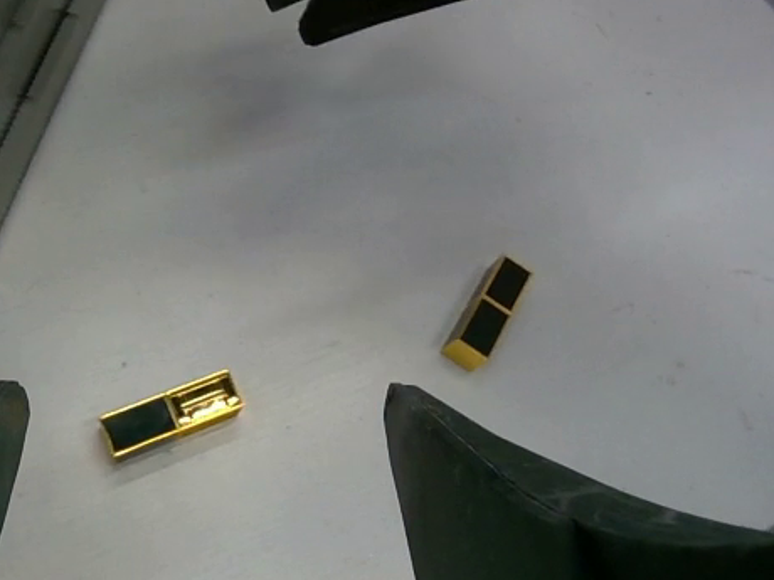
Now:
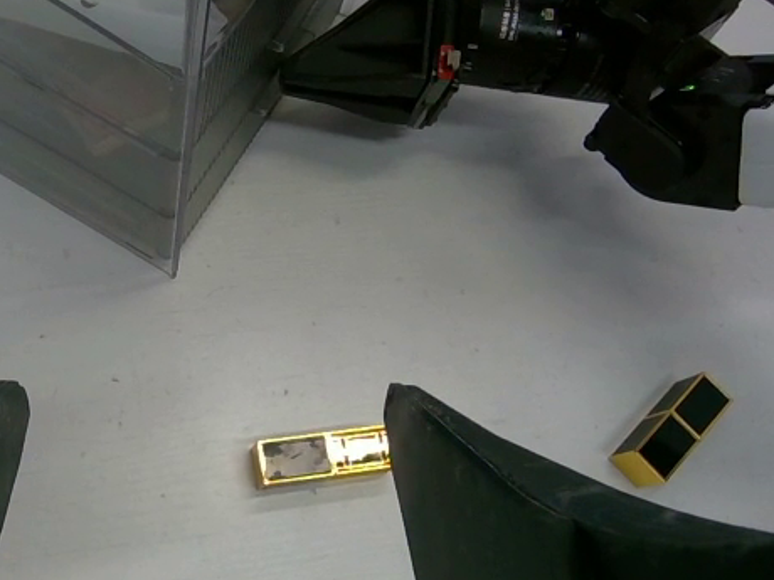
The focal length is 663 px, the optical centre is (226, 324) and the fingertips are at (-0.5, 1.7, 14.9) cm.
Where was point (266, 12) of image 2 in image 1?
out of view
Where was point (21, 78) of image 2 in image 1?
out of view
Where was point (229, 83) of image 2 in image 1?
out of view
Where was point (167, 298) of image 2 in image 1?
out of view
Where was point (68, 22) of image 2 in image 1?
out of view
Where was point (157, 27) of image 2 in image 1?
out of view
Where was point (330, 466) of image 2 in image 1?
[176, 422]
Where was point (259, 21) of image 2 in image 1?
out of view
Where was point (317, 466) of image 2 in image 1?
[164, 426]
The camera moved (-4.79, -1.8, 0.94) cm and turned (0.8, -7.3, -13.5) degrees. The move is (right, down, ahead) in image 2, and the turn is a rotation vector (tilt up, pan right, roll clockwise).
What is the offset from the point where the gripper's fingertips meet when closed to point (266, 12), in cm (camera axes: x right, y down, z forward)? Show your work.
In image 1: out of view, so can't triangulate
Depth ≈ 30.3 cm
Right of the camera ≈ 1.9 cm
Down from the camera ≈ -14.4 cm
Offset = (right, down, depth) − fingertips = (1.9, -14.4, 30.3) − (-0.5, 1.7, 14.9) = (2.4, -16.1, 15.4) cm
Between the fingers? no
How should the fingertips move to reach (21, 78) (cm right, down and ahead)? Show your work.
In image 1: out of view, so can't triangulate
Depth ≈ 29.2 cm
Right of the camera = (x − centre x) × depth / focal length = (21 − 226) × 29.2 / 663 = -9.0 cm
Down from the camera = (y − centre y) × depth / focal length = (78 − 324) × 29.2 / 663 = -10.8 cm
Offset = (right, down, depth) − fingertips = (-9.0, -10.8, 29.2) − (-0.5, 1.7, 14.9) = (-8.5, -12.5, 14.3) cm
Between the fingers? no
